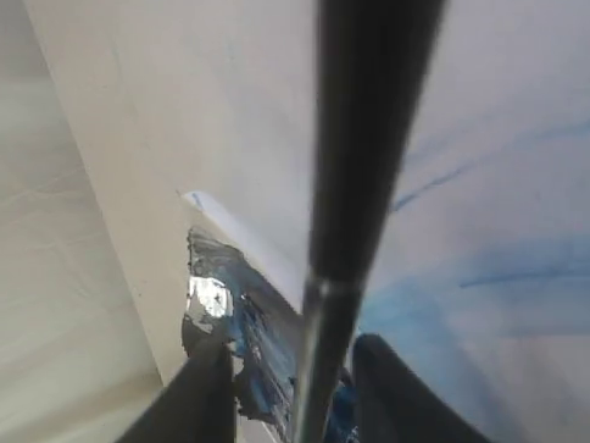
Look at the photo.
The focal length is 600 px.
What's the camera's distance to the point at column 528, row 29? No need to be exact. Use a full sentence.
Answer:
From the viewpoint of this photo, the point at column 528, row 29 is 3 inches away.
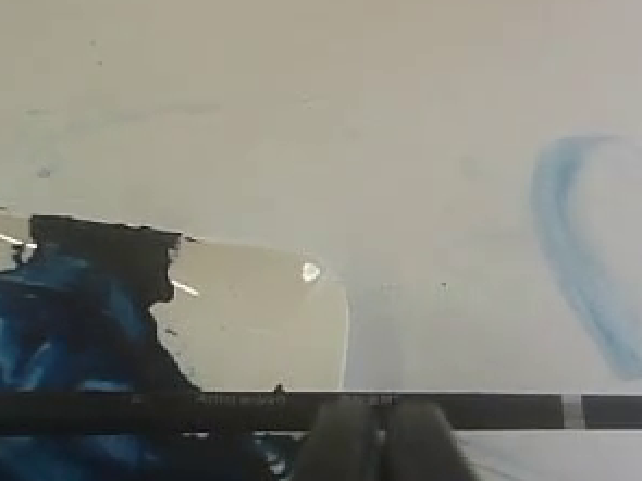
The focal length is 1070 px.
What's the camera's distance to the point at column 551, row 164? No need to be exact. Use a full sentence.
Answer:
From the viewpoint of this photo, the point at column 551, row 164 is 18 inches away.
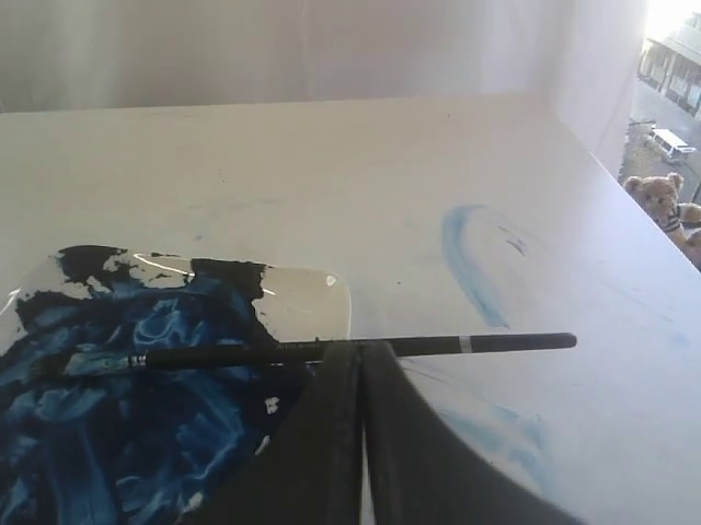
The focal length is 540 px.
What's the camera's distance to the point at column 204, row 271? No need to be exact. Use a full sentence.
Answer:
From the viewpoint of this photo, the point at column 204, row 271 is 16 inches away.
